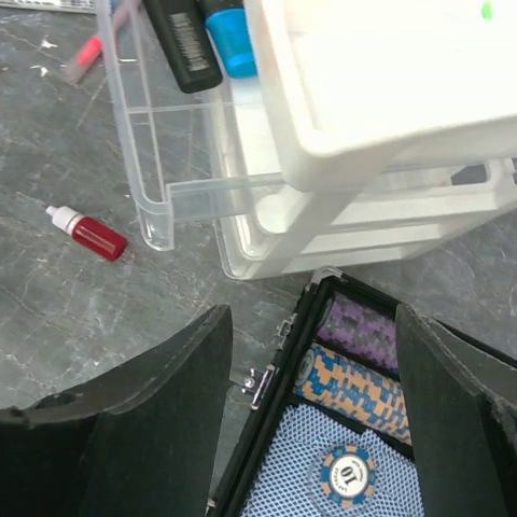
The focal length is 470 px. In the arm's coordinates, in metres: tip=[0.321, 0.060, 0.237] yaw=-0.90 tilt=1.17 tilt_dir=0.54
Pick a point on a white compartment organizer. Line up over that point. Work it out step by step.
White compartment organizer: pixel (420, 115)
Spot straight below the gripper: (231, 356)
Gap right in the picture ~ 0.031 m
Gap up in the picture ~ 0.065 m
Picture right, in the arm's axes = (cos(yaw), sin(yaw)) = (cos(-0.90), sin(-0.90)) = (0.622, -0.783)
Picture up, in the arm's axes = (-sin(yaw), cos(yaw)) = (0.783, 0.622)
Move = gap right * picture right + gap up * picture up = 0.031 * (0.622, -0.783) + 0.065 * (0.783, 0.622) = (0.070, 0.016) m
New position = tip + move = (0.321, 0.060) + (0.070, 0.016) = (0.391, 0.076) m
Length of the move = sqrt(0.070**2 + 0.016**2) = 0.072 m
Already lined up (within 0.02 m)? 0.072 >= 0.02, so no
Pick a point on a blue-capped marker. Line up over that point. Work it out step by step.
Blue-capped marker: pixel (234, 40)
Spot straight below the gripper: (231, 356)
Gap right in the picture ~ -0.024 m
Gap up in the picture ~ 0.155 m
Picture right, in the arm's axes = (cos(yaw), sin(yaw)) = (cos(-0.90), sin(-0.90)) = (0.622, -0.783)
Picture up, in the arm's axes = (-sin(yaw), cos(yaw)) = (0.783, 0.622)
Move = gap right * picture right + gap up * picture up = -0.024 * (0.622, -0.783) + 0.155 * (0.783, 0.622) = (0.106, 0.115) m
New position = tip + move = (0.321, 0.060) + (0.106, 0.115) = (0.427, 0.175) m
Length of the move = sqrt(0.106**2 + 0.115**2) = 0.156 m
Already lined up (within 0.02 m)? 0.156 >= 0.02, so no
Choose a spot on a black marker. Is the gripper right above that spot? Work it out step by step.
Black marker: pixel (177, 21)
Spot straight below the gripper: (231, 356)
Gap right in the picture ~ -0.053 m
Gap up in the picture ~ 0.161 m
Picture right, in the arm's axes = (cos(yaw), sin(yaw)) = (cos(-0.90), sin(-0.90)) = (0.622, -0.783)
Picture up, in the arm's axes = (-sin(yaw), cos(yaw)) = (0.783, 0.622)
Move = gap right * picture right + gap up * picture up = -0.053 * (0.622, -0.783) + 0.161 * (0.783, 0.622) = (0.093, 0.142) m
New position = tip + move = (0.321, 0.060) + (0.093, 0.142) = (0.414, 0.202) m
Length of the move = sqrt(0.093**2 + 0.142**2) = 0.170 m
Lined up (within 0.02 m)? 0.170 >= 0.02, so no
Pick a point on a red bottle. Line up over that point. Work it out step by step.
Red bottle: pixel (81, 226)
Spot straight below the gripper: (231, 356)
Gap right in the picture ~ -0.114 m
Gap up in the picture ~ 0.088 m
Picture right, in the arm's axes = (cos(yaw), sin(yaw)) = (cos(-0.90), sin(-0.90)) = (0.622, -0.783)
Picture up, in the arm's axes = (-sin(yaw), cos(yaw)) = (0.783, 0.622)
Move = gap right * picture right + gap up * picture up = -0.114 * (0.622, -0.783) + 0.088 * (0.783, 0.622) = (-0.002, 0.144) m
New position = tip + move = (0.321, 0.060) + (-0.002, 0.144) = (0.319, 0.204) m
Length of the move = sqrt((-0.002)**2 + 0.144**2) = 0.144 m
Already lined up (within 0.02 m)? 0.144 >= 0.02, so no
